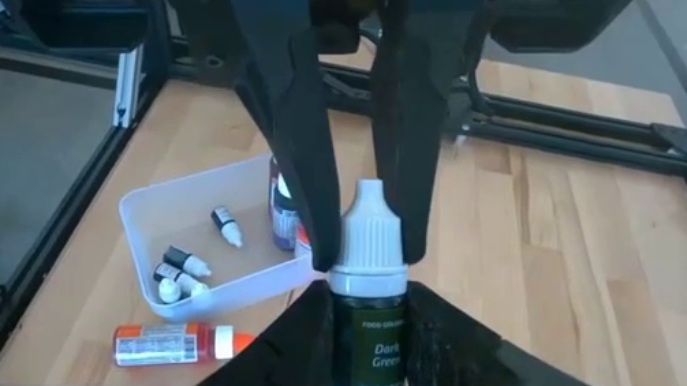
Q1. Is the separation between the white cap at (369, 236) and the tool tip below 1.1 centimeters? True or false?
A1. False

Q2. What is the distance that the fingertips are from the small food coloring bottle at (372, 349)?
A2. 1.5 centimeters

